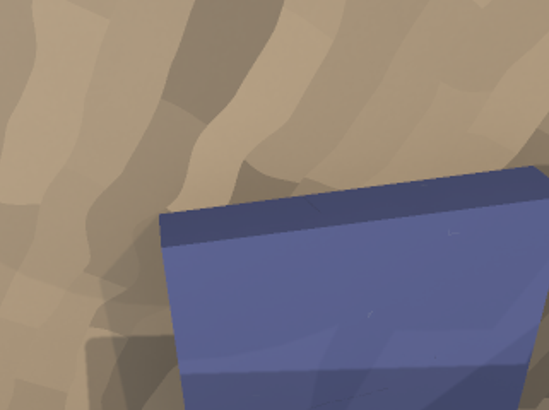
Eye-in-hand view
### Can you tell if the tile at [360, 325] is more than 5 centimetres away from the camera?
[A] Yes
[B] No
A

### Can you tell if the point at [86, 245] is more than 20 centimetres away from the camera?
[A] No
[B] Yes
A

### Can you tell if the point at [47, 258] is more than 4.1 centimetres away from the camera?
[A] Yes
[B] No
A

